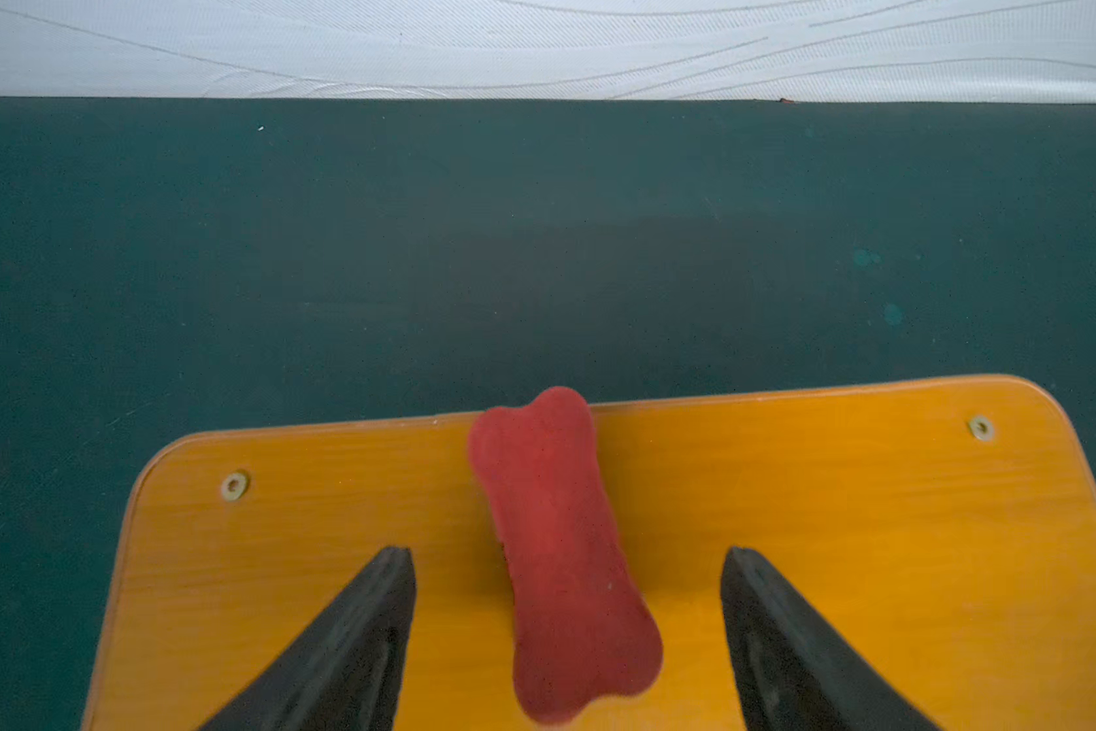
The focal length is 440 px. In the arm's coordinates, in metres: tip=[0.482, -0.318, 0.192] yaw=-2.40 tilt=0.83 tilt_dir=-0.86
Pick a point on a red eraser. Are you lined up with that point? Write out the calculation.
Red eraser: pixel (585, 631)
Going straight down, the gripper lands at: (567, 565)
Offset right in the picture ≈ 0.005 m
Offset up in the picture ≈ -0.014 m
Picture right, in the arm's axes = (cos(yaw), sin(yaw)) = (cos(-2.40), sin(-2.40)) = (-0.737, -0.675)
Picture up, in the arm's axes = (-sin(yaw), cos(yaw)) = (0.675, -0.737)
Move = offset right * picture right + offset up * picture up = 0.005 * (-0.737, -0.675) + (-0.014) * (0.675, -0.737) = (-0.013, 0.007) m
Target = tip + move = (0.482, -0.318) + (-0.013, 0.007) = (0.469, -0.311) m
Length of the move = sqrt((-0.013)^2 + 0.007^2) = 0.015 m
Lined up (within 0.02 m)? 0.015 < 0.02, so yes
